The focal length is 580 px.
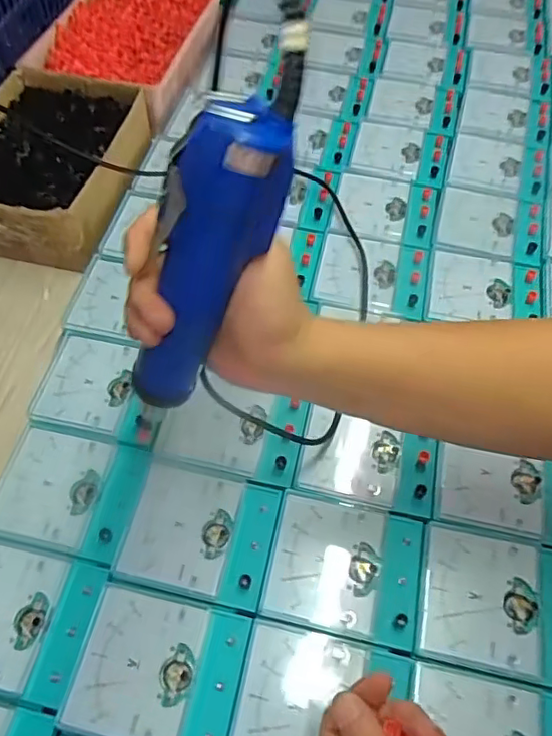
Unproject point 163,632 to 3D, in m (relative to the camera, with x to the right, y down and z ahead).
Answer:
(-0.081, 0.191, 0.405)

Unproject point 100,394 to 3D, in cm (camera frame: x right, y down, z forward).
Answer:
(-15.9, 2.5, 51.4)

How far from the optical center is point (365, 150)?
0.710m

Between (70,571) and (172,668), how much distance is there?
4.23 inches

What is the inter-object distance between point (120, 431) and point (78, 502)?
0.228 feet

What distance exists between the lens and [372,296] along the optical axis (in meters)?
0.587

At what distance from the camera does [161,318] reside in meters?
0.305

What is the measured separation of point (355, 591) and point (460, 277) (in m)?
0.342

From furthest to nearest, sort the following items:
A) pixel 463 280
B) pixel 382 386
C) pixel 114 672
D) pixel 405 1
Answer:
1. pixel 405 1
2. pixel 463 280
3. pixel 114 672
4. pixel 382 386

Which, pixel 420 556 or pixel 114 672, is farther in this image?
pixel 420 556

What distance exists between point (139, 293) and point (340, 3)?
808 mm

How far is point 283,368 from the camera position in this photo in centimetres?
32.4

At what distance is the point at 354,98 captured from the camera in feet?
2.549

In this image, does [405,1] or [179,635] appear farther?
[405,1]

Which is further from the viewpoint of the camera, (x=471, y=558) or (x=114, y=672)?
(x=471, y=558)

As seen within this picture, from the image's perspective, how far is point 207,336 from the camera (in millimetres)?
343

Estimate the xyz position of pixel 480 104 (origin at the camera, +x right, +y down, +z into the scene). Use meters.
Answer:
(0.264, -0.339, 0.775)

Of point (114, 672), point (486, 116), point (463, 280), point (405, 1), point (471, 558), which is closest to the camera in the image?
point (114, 672)

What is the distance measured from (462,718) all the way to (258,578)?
164 mm

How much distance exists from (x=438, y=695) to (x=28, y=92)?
761mm

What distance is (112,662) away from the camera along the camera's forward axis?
0.393 m

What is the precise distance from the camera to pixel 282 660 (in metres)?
0.396

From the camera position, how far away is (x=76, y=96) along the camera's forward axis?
707 mm
